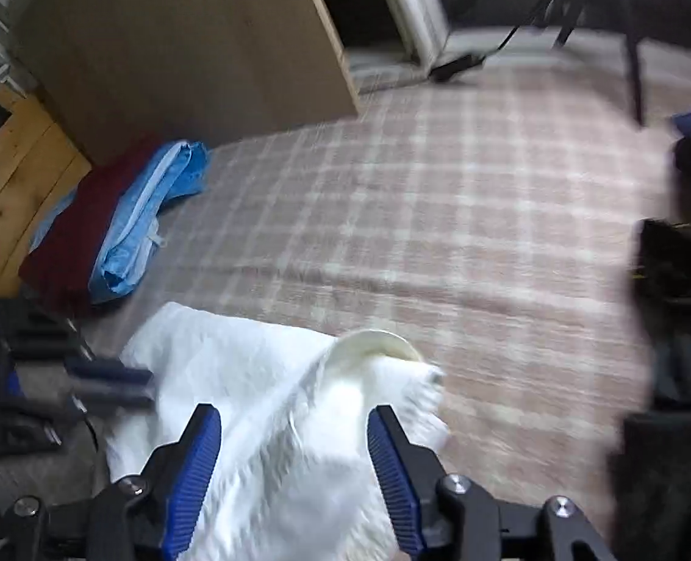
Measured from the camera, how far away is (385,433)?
10.0 centimetres

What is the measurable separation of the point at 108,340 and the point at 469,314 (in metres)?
0.389

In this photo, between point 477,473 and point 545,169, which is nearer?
point 477,473

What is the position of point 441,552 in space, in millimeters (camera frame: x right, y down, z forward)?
(22, 53, 59)

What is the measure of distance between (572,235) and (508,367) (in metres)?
0.120

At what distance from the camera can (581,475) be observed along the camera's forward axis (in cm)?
16.8

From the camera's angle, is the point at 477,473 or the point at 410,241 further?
the point at 410,241

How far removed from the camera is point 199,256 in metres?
0.388

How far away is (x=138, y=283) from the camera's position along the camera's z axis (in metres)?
0.409

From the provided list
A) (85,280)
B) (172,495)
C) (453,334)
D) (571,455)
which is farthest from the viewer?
(85,280)

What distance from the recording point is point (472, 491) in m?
0.070

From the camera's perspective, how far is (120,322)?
385mm

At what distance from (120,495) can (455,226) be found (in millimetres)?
282

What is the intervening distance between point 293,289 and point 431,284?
4.51 inches

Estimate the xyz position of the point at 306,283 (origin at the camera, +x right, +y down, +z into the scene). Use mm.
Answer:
(-32, 3, 311)

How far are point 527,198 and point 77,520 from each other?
13.09 inches

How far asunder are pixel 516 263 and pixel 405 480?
0.218 metres

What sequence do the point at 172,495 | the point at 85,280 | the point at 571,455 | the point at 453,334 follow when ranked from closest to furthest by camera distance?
the point at 172,495 → the point at 571,455 → the point at 453,334 → the point at 85,280

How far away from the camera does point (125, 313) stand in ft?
1.277

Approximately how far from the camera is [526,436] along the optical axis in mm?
194

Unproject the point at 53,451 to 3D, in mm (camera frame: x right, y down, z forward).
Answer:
(-151, 88, 137)

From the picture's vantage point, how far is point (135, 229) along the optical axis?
0.401 metres
